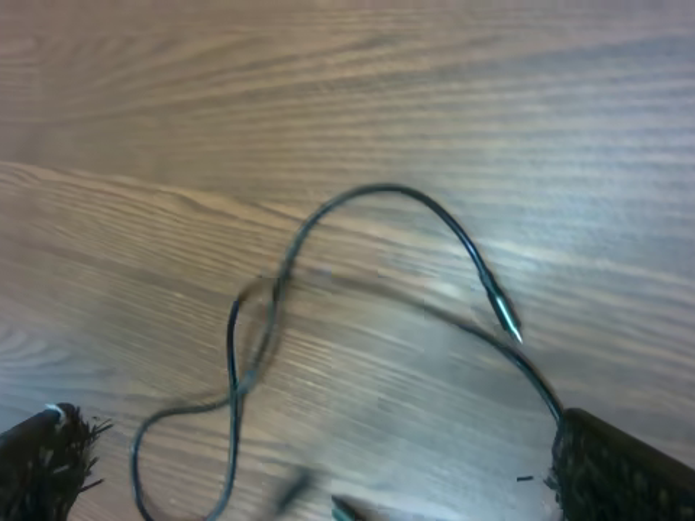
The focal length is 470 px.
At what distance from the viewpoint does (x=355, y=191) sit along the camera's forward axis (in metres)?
0.311

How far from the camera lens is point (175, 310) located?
0.369m

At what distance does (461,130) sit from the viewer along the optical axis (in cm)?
28.6

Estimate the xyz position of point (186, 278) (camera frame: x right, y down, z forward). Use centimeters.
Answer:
(-12.7, 1.4, 36.5)

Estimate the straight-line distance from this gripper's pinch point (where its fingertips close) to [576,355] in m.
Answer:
0.211

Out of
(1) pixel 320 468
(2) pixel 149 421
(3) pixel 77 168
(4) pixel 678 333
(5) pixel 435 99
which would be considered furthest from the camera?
(3) pixel 77 168

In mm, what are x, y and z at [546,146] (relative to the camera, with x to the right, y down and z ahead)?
(112, -64, 268)

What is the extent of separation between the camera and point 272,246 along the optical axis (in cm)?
33.5

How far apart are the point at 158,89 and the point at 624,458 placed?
0.403 metres

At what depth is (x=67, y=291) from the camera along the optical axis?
41.9cm

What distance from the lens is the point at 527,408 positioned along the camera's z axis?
27.0cm

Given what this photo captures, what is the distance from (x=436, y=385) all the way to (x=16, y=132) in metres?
0.465

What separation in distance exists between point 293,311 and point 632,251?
0.677ft

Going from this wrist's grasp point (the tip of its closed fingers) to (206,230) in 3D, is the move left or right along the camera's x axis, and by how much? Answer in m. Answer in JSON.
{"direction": "left", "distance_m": 0.105}

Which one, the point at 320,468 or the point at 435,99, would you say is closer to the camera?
the point at 435,99

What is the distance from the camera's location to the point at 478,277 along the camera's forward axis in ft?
0.922

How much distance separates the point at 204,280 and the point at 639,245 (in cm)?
28.4

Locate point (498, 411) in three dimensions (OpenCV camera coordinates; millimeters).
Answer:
(87, 88, 275)

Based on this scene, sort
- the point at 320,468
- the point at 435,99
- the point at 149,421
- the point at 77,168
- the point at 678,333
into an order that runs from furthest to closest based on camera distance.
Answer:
1. the point at 77,168
2. the point at 149,421
3. the point at 320,468
4. the point at 435,99
5. the point at 678,333

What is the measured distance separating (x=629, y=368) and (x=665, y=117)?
131mm

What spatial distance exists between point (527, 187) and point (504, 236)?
0.031 meters

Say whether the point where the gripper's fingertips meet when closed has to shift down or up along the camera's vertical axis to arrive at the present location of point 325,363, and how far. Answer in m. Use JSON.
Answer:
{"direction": "down", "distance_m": 0.036}

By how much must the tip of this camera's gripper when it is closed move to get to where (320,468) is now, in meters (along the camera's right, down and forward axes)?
(-0.014, 0.107, 0.223)

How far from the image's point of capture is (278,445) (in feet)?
1.086

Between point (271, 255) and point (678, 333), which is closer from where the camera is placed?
point (678, 333)

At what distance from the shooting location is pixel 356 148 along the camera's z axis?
311mm

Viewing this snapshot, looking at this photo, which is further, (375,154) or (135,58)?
(135,58)
